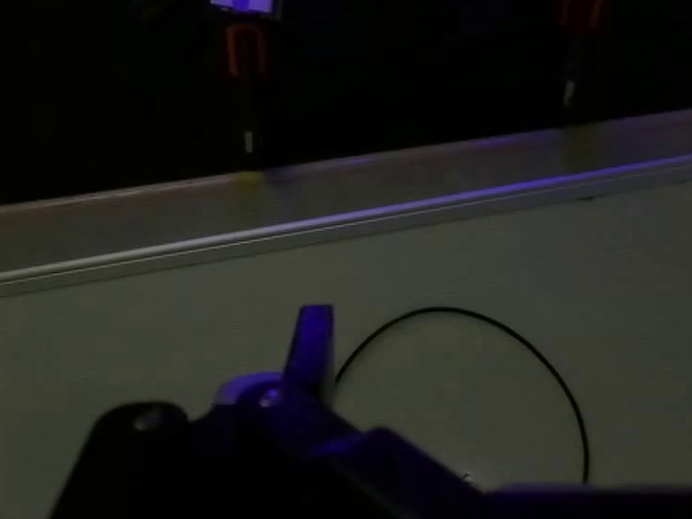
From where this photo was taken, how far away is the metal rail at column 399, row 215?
approximately 21.3 inches

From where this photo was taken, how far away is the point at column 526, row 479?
approximately 22.2 inches

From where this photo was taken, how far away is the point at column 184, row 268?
approximately 22.5 inches

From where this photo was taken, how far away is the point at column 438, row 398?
approximately 22.1 inches

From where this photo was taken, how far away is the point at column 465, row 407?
approximately 22.0 inches

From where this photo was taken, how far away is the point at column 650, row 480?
approximately 21.7 inches

